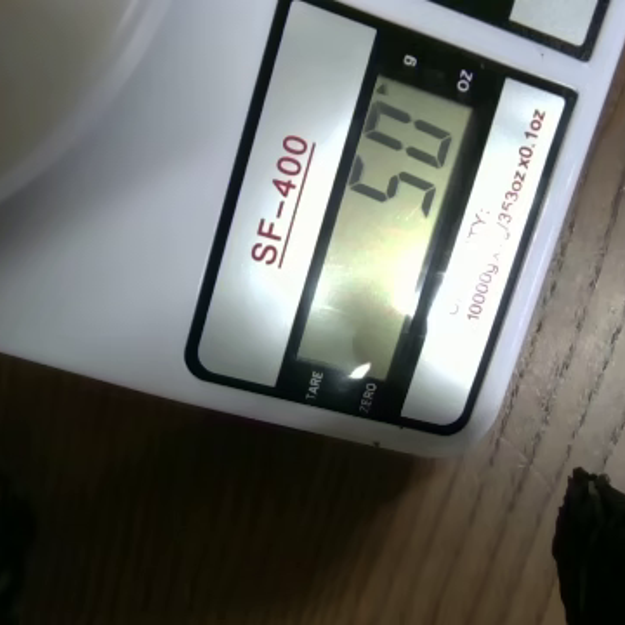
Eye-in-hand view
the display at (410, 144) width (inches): 0.7
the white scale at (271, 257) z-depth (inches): 3.9
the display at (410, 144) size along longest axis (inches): 2.0
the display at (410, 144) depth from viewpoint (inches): 3.9
